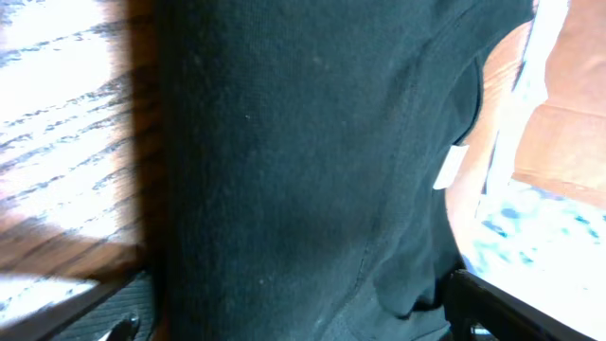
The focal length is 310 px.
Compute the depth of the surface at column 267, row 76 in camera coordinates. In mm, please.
80 mm
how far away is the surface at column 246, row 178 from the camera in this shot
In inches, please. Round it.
3 in
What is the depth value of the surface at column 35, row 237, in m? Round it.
0.07 m
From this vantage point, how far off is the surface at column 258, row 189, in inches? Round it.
3 in
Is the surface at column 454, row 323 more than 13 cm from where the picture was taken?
no
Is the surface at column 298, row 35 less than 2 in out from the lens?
no
